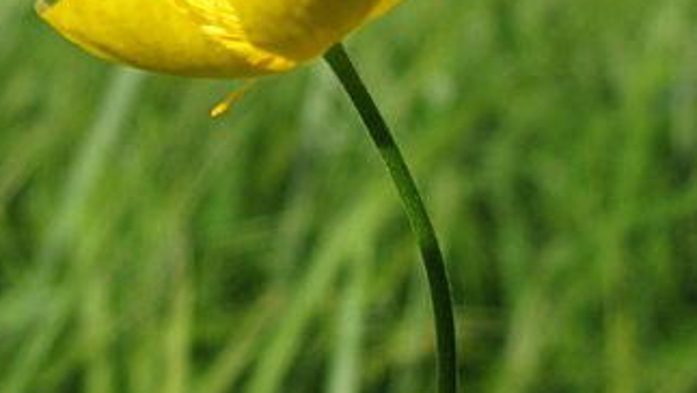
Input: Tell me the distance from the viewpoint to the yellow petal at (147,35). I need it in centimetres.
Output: 7.5
